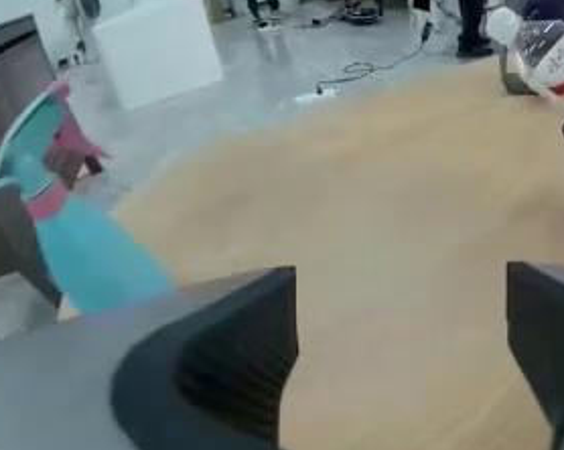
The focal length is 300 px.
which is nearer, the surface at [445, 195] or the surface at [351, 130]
the surface at [445, 195]
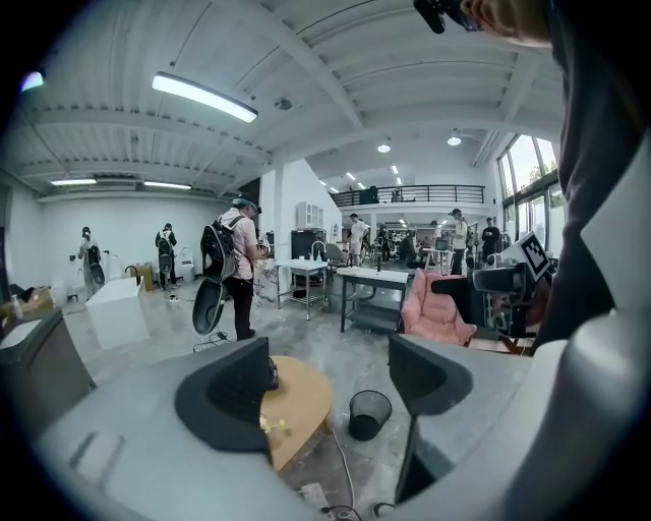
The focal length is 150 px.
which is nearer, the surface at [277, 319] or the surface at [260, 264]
the surface at [277, 319]
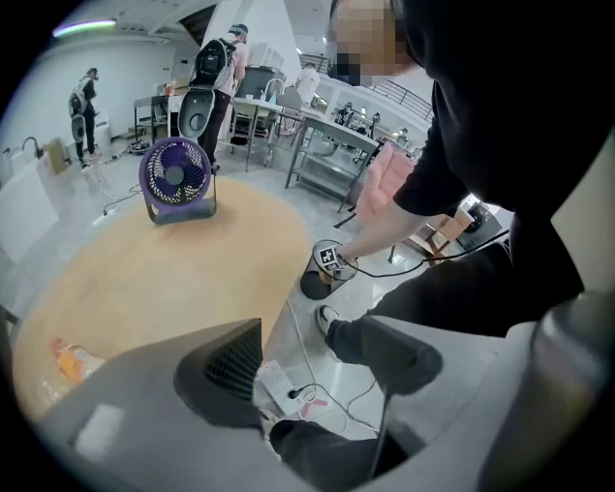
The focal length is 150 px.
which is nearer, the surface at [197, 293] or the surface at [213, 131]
the surface at [197, 293]
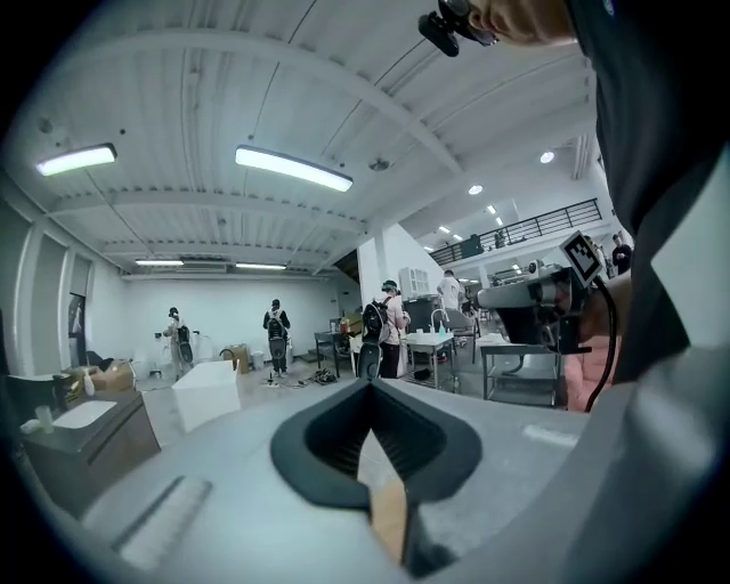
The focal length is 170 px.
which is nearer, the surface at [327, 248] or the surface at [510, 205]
the surface at [327, 248]
